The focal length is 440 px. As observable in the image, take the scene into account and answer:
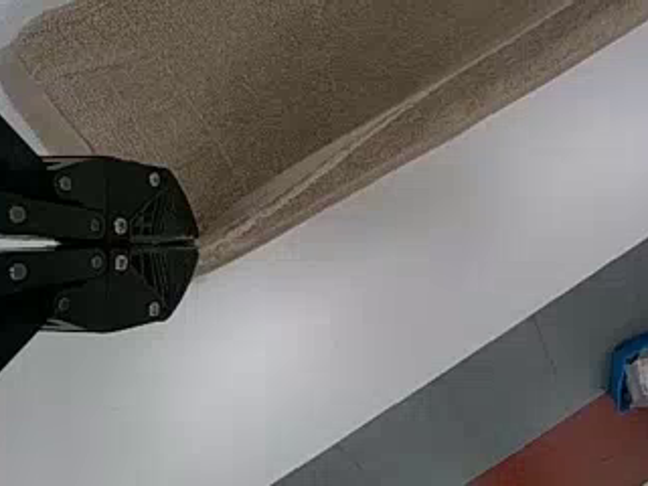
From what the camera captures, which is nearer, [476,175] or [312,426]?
[476,175]

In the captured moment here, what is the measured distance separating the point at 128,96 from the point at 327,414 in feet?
0.957

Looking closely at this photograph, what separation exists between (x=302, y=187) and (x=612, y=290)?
5.526 feet

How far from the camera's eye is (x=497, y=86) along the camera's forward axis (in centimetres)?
29.3

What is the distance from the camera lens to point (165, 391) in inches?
13.42

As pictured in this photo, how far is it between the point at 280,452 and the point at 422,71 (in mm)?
333

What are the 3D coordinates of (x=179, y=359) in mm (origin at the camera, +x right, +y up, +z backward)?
(-107, -87, -332)

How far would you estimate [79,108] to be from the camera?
0.822 ft

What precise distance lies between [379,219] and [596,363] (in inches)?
70.96

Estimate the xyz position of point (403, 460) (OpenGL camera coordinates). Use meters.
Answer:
(0.307, -0.833, -1.664)

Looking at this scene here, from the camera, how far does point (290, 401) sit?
372 mm

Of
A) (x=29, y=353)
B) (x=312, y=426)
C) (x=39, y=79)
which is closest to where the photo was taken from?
(x=39, y=79)

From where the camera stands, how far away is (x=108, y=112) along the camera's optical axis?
25.3cm

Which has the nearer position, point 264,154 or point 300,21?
point 300,21

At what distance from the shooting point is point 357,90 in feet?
0.907

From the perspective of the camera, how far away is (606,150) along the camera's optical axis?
34.0cm

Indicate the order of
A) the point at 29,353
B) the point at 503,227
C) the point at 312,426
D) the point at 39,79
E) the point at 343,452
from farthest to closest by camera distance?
the point at 343,452
the point at 312,426
the point at 503,227
the point at 29,353
the point at 39,79

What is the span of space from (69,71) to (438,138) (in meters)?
0.227

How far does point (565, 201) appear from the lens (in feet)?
1.153

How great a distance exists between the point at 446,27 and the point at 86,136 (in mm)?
227

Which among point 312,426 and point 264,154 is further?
point 312,426

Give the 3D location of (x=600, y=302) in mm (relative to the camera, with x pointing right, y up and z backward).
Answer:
(1020, -221, -1566)

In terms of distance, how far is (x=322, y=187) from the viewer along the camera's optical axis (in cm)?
29.4
